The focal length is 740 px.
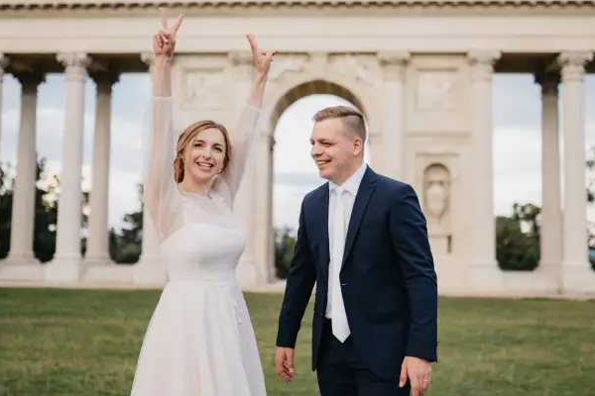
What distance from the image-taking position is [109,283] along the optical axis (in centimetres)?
3839

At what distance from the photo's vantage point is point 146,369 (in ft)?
19.7

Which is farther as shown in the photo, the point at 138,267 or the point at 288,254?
the point at 288,254

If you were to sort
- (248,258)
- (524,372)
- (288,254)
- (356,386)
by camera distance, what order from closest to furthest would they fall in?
(356,386) < (524,372) < (248,258) < (288,254)

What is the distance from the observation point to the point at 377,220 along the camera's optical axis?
556 cm

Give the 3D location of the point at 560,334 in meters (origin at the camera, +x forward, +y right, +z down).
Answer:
(20.34, 7.20, 3.72)

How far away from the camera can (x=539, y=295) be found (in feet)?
117

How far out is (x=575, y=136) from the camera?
3852 centimetres

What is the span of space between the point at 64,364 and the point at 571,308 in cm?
2016

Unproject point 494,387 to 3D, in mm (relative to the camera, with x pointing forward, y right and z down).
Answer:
(13175, 3479, 3353)

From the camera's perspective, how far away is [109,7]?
38862mm

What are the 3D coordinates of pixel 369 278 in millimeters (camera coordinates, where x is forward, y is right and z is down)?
(5530, 536, 601)

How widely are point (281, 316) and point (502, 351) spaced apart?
39.3 ft

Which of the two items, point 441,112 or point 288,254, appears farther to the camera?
point 288,254

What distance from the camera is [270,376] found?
14366mm

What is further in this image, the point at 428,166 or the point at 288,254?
the point at 288,254

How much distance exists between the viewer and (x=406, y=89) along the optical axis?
39.3 meters

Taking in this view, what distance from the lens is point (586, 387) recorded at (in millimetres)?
13278

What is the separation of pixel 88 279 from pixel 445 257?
1880 cm

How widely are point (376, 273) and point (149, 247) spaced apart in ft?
113

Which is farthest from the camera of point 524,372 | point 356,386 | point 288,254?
point 288,254

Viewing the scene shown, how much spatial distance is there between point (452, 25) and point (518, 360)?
26.1 m

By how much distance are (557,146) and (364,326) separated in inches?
1578
